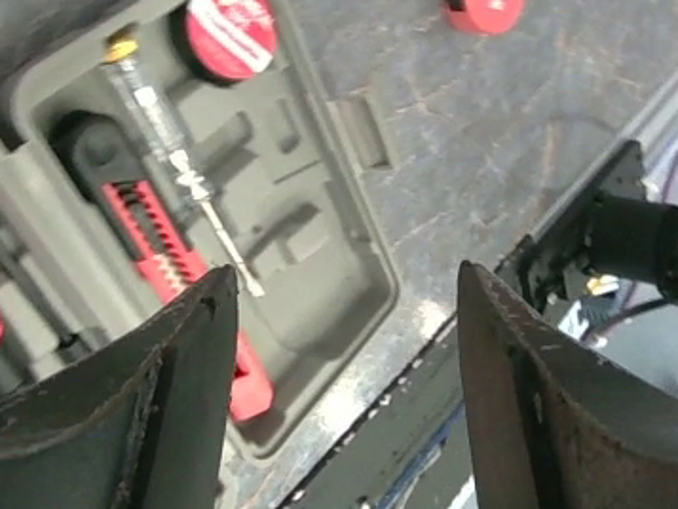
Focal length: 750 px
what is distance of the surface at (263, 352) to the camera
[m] 0.351 meters
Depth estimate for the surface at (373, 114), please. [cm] 32.9 centimeters
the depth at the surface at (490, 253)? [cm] 49.7 centimeters
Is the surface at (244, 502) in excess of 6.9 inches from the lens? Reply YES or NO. YES
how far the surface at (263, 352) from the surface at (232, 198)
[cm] 8.1 centimeters
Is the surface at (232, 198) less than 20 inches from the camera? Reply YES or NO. YES
